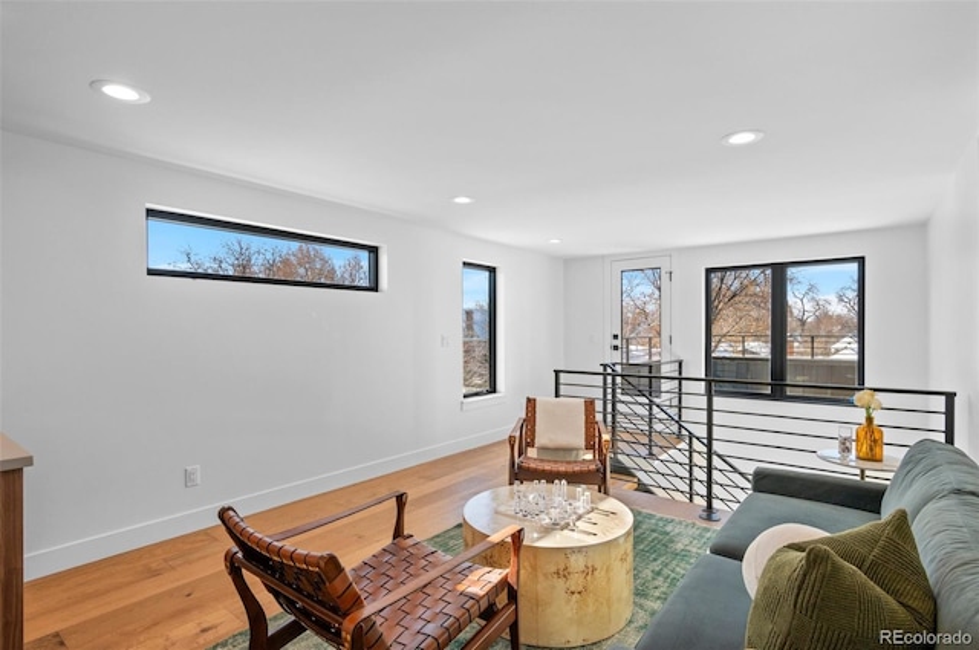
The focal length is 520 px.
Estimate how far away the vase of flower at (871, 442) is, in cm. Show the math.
Endpoints: (870, 416), (870, 462)
True size ≈ 24.9 cm
Size in pixels = 462 - 416 = 46 px
Distance = focal length · true size / size in pixels = 520 · 24.9 / 46 = 281.5 cm
